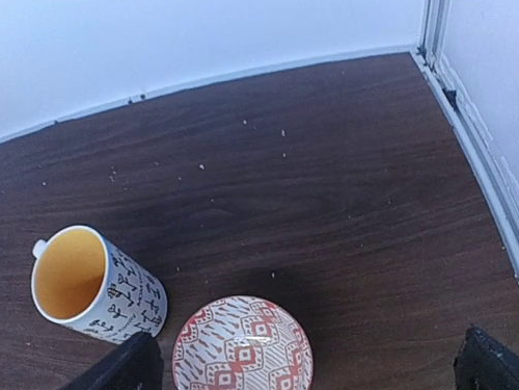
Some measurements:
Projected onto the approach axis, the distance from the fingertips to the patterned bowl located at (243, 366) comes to 0.124 metres.
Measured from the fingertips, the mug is 0.301 metres away.
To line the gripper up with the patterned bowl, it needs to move 0.056 metres to the left.
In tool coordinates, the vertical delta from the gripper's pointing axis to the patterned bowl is 0.193 metres down.
